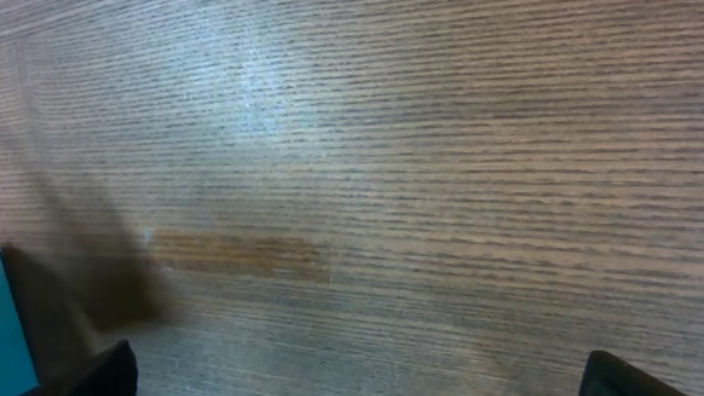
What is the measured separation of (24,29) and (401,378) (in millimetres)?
227

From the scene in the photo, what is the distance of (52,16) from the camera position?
0.679 ft

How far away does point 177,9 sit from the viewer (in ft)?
0.595

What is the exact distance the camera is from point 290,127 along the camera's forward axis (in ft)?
0.558

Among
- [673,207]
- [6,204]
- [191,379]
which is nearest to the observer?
[673,207]

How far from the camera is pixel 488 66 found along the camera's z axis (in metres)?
0.142

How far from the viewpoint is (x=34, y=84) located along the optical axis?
0.217 m

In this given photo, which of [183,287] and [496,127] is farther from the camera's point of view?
[183,287]

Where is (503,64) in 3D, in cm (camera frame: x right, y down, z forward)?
(4.6, -4.1, 14.0)

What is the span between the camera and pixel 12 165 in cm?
23.0

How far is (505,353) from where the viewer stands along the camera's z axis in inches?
5.98

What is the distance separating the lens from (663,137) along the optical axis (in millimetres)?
127

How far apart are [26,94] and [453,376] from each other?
228 mm

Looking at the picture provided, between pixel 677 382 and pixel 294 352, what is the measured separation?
0.129m

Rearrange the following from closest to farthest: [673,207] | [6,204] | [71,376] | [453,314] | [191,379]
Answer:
[71,376], [673,207], [453,314], [191,379], [6,204]

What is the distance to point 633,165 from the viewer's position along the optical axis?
0.130m

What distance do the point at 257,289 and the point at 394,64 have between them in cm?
10.1

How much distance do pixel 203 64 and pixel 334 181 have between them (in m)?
0.070

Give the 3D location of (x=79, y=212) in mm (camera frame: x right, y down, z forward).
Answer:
(-128, 7, 217)

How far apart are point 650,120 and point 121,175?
0.200m

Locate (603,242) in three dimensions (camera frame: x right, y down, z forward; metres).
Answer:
(0.075, 0.013, 0.136)

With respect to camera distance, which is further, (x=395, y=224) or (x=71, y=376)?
(x=395, y=224)
